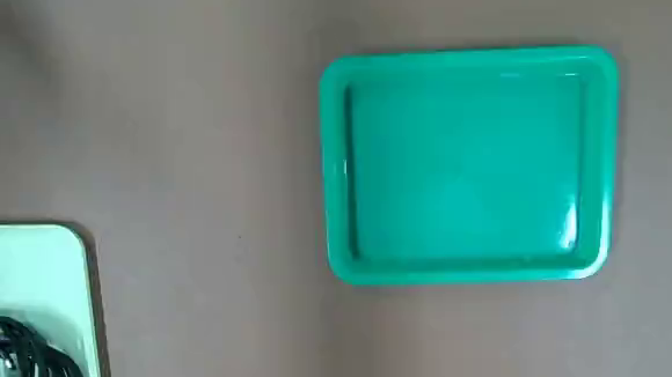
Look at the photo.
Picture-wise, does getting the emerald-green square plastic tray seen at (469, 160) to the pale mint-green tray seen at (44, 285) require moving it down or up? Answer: down
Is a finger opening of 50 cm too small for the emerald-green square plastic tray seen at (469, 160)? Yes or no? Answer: no
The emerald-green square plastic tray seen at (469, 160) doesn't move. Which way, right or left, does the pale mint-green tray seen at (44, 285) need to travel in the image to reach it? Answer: right
